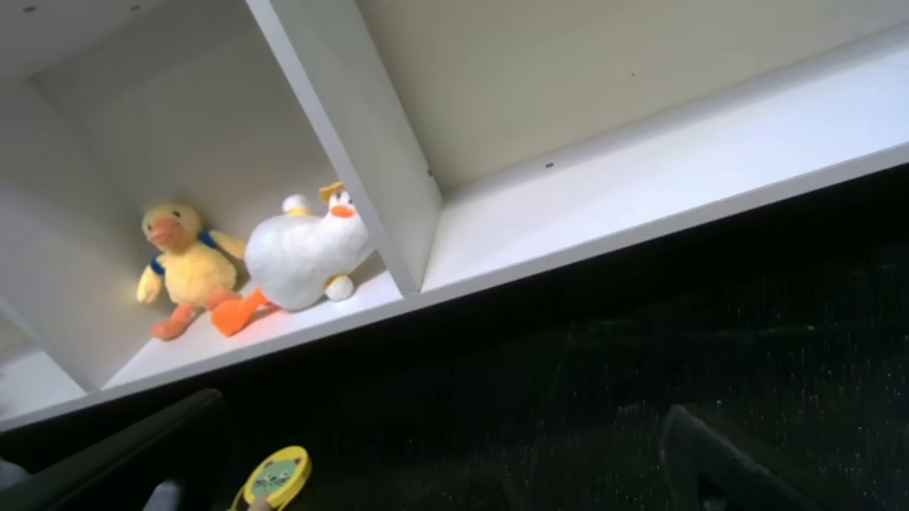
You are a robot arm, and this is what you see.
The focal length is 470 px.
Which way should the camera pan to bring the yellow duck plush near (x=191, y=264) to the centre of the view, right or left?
Left.
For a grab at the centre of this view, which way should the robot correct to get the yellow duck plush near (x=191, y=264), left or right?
Left.
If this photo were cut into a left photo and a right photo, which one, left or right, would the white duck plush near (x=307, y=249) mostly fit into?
Left.
